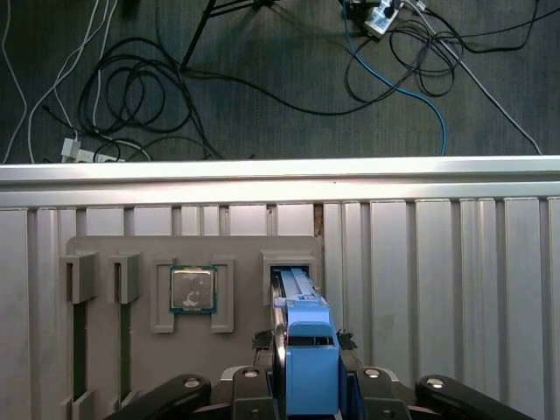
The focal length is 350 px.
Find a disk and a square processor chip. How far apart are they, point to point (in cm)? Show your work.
Disk: pixel (310, 359), depth ≈ 12.9 cm
Square processor chip: pixel (193, 289), depth ≈ 26.8 cm
Offset across the image ≈ 7.8 cm
Depth offset = 26.8 − 12.9 = 13.9 cm
Distance = √(offset across the image² + depth offset²) = √(7.8² + 13.9²) = 15.9 cm
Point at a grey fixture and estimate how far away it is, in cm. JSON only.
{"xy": [236, 255], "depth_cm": 28.2}
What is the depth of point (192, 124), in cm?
111.5
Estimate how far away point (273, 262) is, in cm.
25.7
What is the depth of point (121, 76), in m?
1.113
